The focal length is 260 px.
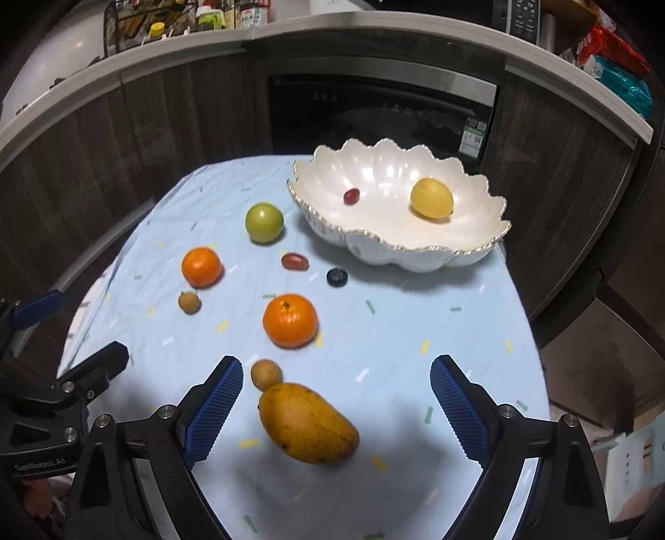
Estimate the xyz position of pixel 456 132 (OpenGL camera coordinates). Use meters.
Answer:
(0.249, 0.318, -0.419)

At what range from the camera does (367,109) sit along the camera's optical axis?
0.490m

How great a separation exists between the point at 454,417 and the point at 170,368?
0.233 metres

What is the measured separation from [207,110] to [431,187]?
0.597m

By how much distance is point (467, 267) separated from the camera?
0.287 meters

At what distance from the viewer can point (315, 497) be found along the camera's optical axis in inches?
5.40

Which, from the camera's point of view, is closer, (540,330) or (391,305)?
(391,305)

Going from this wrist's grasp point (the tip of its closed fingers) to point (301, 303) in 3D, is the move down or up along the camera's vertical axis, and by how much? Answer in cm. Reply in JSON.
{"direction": "up", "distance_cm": 2.2}

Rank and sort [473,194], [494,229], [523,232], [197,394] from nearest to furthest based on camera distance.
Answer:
1. [197,394]
2. [494,229]
3. [473,194]
4. [523,232]

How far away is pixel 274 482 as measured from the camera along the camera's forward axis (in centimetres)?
14.3

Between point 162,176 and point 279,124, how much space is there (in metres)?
0.370

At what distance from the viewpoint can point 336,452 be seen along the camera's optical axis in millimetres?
144

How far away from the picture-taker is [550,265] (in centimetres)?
46.4

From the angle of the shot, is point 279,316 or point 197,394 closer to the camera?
point 197,394

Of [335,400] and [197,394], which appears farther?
[335,400]

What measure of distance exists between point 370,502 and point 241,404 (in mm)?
128

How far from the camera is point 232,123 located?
0.585 meters

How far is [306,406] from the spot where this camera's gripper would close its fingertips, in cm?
5.7

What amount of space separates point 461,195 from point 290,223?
0.261 meters

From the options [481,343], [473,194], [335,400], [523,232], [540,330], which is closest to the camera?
[335,400]

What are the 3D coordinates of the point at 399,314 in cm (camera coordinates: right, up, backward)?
(6.2, -2.8, -24.5)

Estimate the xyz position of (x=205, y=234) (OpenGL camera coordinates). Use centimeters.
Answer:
(-18.2, 7.1, -31.8)

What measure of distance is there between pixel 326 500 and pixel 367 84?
683 mm

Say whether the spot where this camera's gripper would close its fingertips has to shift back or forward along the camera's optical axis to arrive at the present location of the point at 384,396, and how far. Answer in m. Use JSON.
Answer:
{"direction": "forward", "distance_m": 0.063}

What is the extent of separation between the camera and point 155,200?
0.507 meters

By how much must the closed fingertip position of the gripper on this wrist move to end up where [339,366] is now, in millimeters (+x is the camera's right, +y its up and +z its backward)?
(2, -32, -81)

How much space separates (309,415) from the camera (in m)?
0.153
